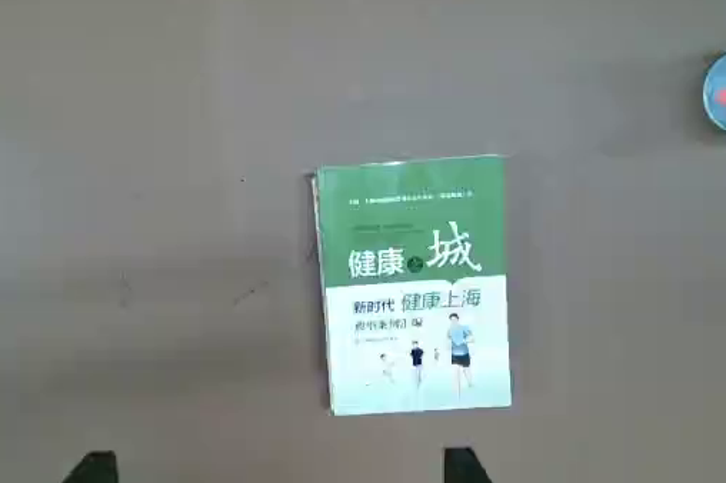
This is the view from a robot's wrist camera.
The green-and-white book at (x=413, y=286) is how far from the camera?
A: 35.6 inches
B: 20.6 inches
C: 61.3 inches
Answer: B
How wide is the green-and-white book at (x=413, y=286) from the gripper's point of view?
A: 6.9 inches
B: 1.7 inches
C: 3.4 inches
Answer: A
